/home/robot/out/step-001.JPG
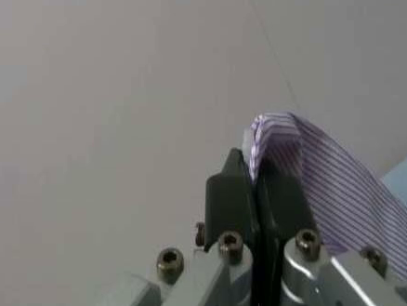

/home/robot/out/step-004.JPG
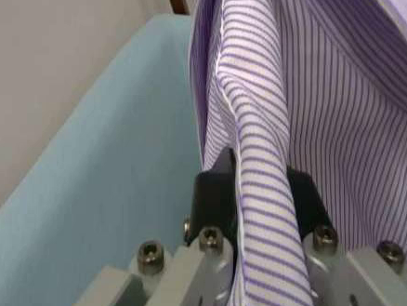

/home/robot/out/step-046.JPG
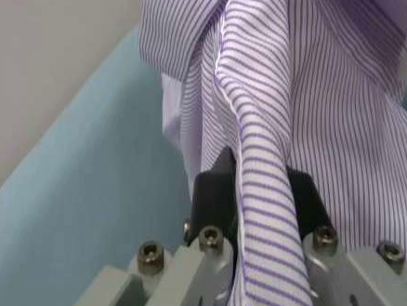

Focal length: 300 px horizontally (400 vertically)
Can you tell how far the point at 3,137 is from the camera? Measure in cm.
around 54.9 centimetres

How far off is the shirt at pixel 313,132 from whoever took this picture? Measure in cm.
around 15.7 centimetres

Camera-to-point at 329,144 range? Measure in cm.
around 15.8 centimetres

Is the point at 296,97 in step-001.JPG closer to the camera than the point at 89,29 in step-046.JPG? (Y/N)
Y

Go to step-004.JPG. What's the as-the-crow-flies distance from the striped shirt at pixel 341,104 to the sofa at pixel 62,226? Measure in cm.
around 49.8 centimetres

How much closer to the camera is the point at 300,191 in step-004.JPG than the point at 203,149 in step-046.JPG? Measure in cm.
4.9 centimetres

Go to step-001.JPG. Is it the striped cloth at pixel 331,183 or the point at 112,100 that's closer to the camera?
the striped cloth at pixel 331,183

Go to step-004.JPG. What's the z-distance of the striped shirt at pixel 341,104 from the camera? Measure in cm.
around 15.7 centimetres

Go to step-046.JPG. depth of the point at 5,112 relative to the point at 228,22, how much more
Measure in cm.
around 41.6 centimetres

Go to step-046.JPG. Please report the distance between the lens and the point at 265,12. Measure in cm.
around 13.6 centimetres

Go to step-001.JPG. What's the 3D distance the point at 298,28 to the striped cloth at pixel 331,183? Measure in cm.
around 39.3 centimetres

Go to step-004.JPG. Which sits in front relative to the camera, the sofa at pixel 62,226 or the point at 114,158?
the sofa at pixel 62,226

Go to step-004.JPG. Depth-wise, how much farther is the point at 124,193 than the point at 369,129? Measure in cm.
around 47.8 centimetres

